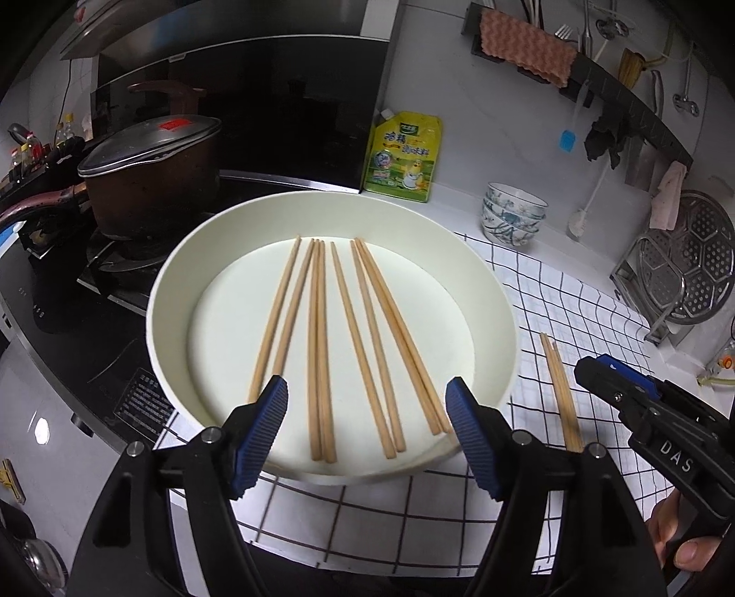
Looking at this photo, what's the depth of the spot at (x=245, y=251) (inches)? Number only.
11.3

What's the z-distance of the chopsticks seen at (x=321, y=348) from the camera (inches)? Number only.
8.7

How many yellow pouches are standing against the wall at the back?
Just one.

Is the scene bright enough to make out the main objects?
Yes, the kitchen is well lit and the main objects are easy to see.

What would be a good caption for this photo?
A gripper reaches toward wooden chopsticks laid out in a pale round basin on a kitchen counter.

distance camera the basin seen at (x=170, y=284)
Use inches. Number only.
7.2

